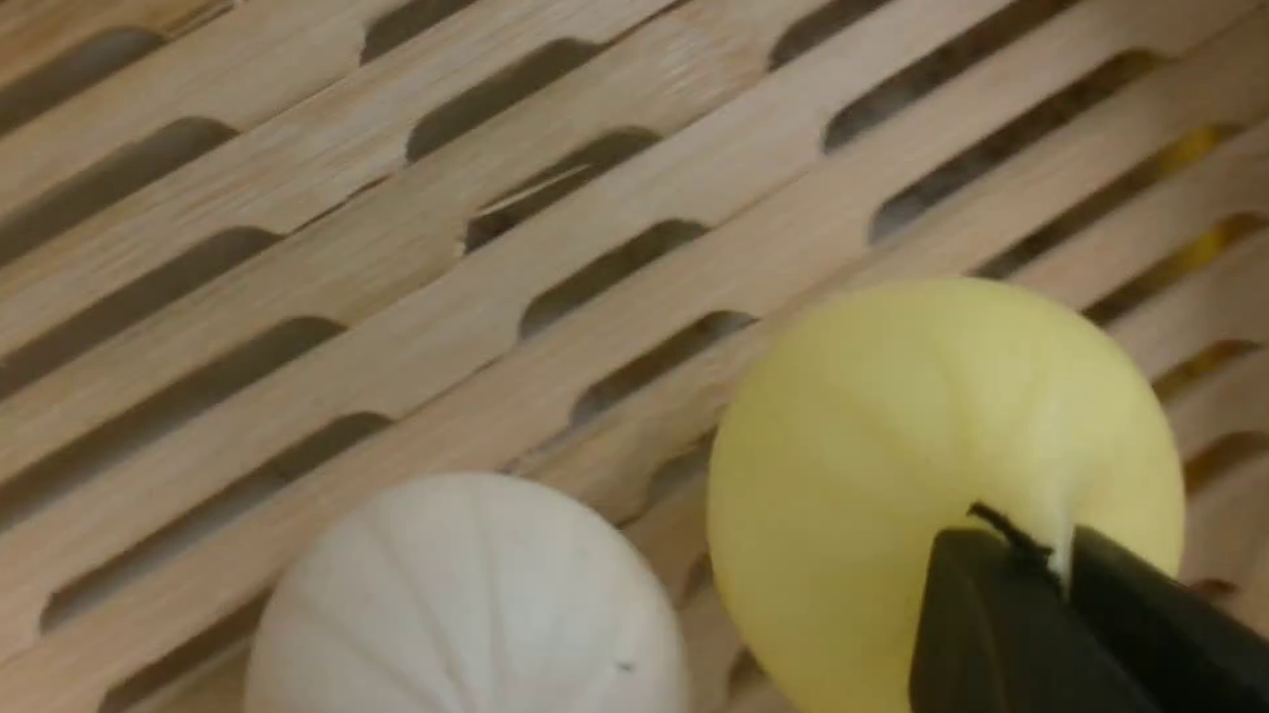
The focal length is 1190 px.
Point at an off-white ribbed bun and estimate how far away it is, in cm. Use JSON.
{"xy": [467, 625], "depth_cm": 12.4}
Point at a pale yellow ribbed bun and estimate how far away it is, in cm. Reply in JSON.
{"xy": [888, 467], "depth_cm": 12.3}
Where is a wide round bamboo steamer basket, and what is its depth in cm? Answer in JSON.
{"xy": [361, 231], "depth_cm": 15.8}
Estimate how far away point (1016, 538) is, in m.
0.110
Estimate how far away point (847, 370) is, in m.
0.131
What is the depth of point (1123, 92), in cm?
17.1
